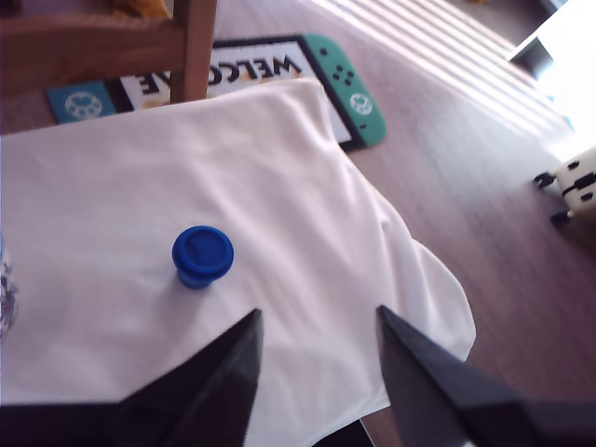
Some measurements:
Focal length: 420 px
As for the point at (426, 426) and the point at (326, 289), the farther away is the point at (326, 289).
Of the two, the point at (522, 303) and the point at (166, 194), the one nearest the camera is the point at (166, 194).
The camera's distance to the point at (22, 228) comes out to 10.2 inches.
